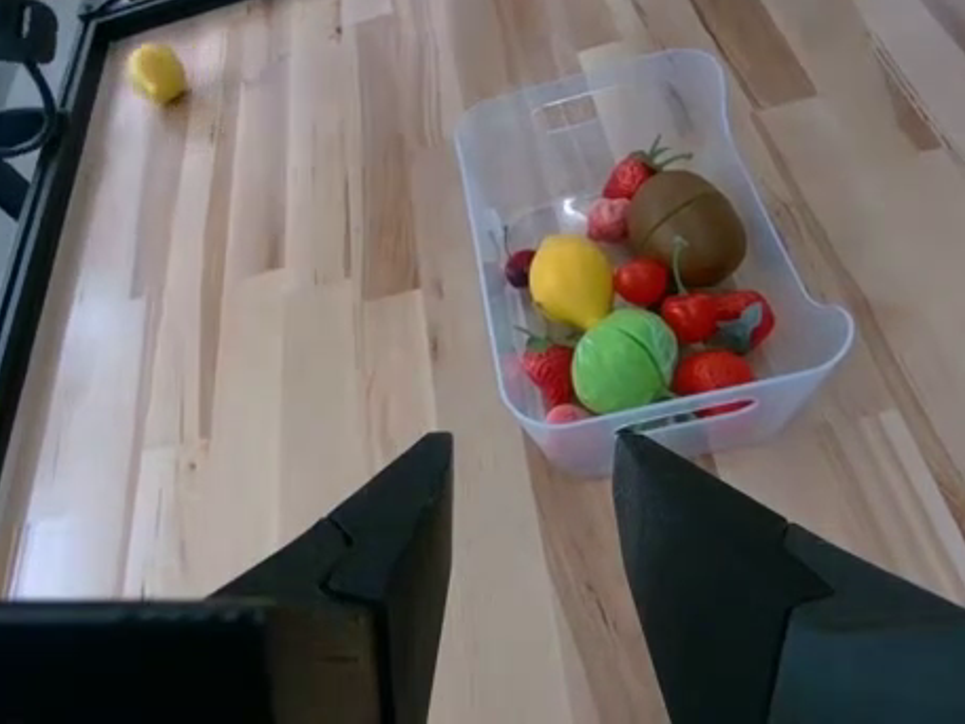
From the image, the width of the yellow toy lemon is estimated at 4.2 cm.
